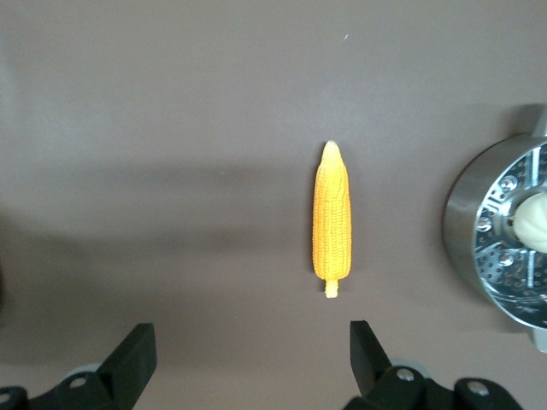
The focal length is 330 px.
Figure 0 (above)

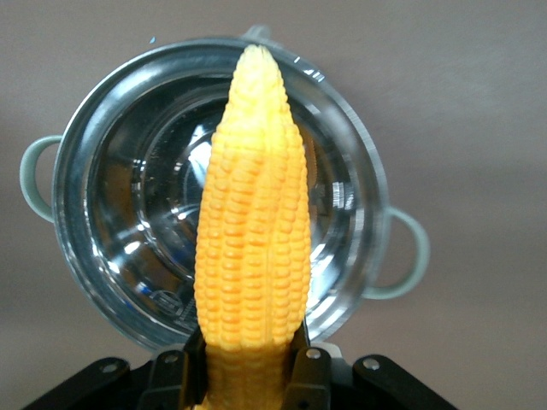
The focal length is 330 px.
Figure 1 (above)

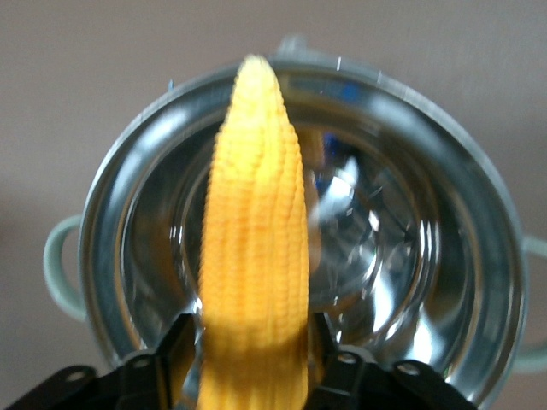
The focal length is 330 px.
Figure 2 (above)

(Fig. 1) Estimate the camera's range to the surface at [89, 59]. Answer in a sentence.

The surface at [89, 59] has a depth from the camera of 34.9 centimetres.

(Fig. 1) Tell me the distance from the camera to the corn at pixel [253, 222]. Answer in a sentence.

The corn at pixel [253, 222] is at a depth of 12.3 centimetres.

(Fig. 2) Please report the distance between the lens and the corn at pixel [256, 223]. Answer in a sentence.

The z-distance from the camera to the corn at pixel [256, 223] is 14.8 centimetres.

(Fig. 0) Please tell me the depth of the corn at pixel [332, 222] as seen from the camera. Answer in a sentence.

Seen from the camera, the corn at pixel [332, 222] lies at a depth of 40.5 centimetres.

